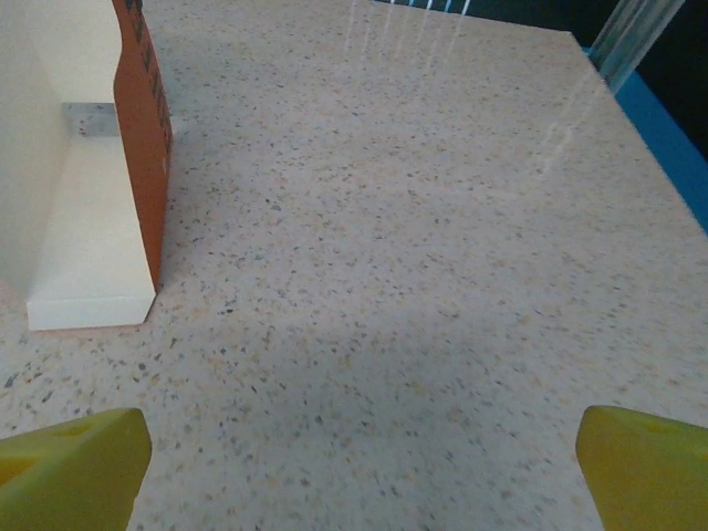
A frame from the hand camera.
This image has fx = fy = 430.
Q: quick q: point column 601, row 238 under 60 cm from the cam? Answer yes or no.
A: yes
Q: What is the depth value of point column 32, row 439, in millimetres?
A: 76 mm
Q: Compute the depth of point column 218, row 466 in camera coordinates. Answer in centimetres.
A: 16.5 cm
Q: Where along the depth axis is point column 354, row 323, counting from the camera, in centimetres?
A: 21.1 cm
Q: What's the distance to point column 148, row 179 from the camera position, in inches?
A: 7.5 in
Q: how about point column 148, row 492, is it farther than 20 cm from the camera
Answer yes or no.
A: no
